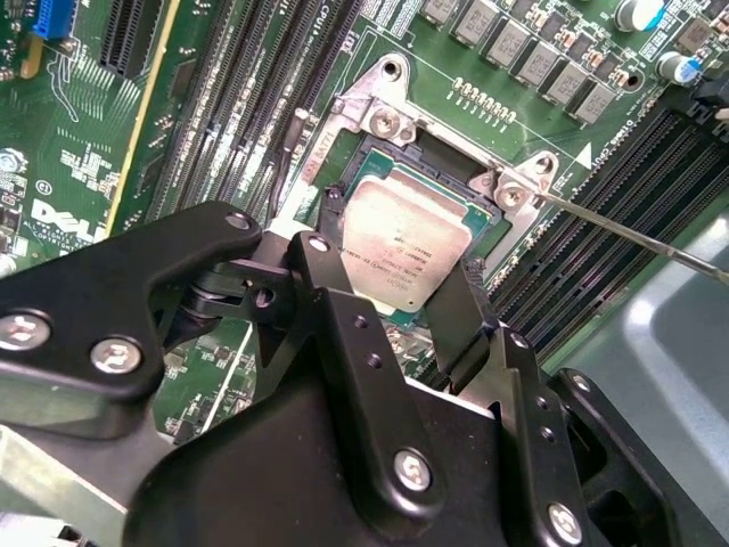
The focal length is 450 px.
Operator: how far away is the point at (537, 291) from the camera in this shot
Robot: 16.5 centimetres.
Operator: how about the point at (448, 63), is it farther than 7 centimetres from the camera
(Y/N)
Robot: Y.
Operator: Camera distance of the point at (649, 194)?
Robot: 14.4 centimetres.
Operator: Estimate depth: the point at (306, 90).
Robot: 13.1 centimetres.
